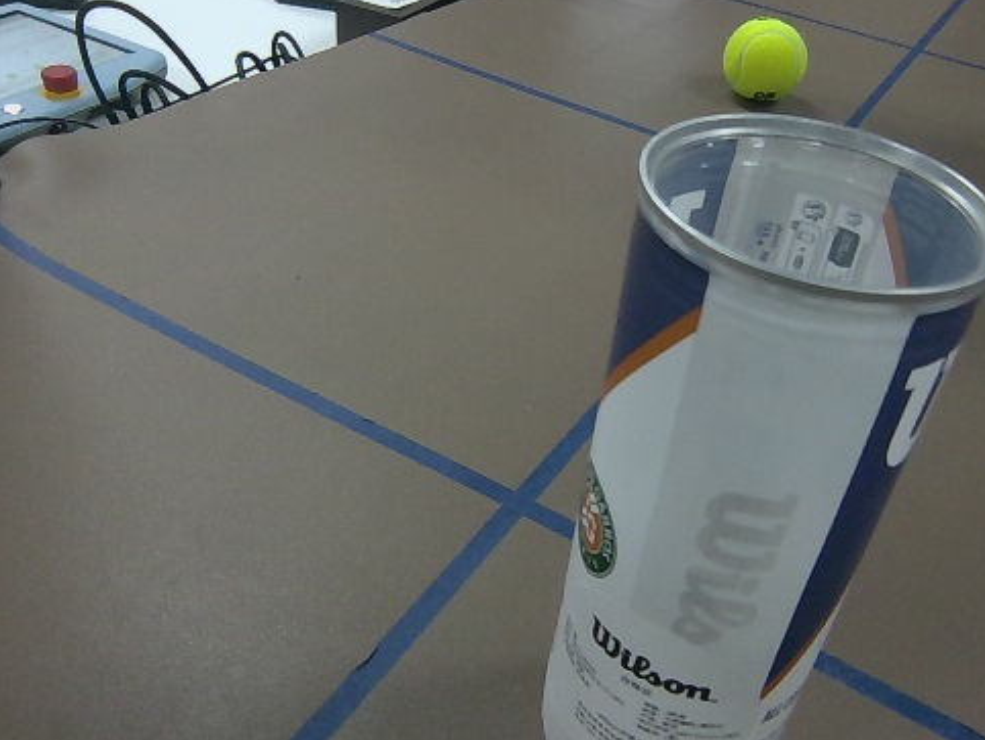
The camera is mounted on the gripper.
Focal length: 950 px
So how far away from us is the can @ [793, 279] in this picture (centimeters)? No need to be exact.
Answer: roughly 17 cm
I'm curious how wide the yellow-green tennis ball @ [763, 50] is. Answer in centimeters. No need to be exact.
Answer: roughly 7 cm
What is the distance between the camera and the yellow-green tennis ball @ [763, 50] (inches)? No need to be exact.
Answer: roughly 31 in
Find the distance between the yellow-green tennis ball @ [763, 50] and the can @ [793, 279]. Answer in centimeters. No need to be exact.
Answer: roughly 66 cm
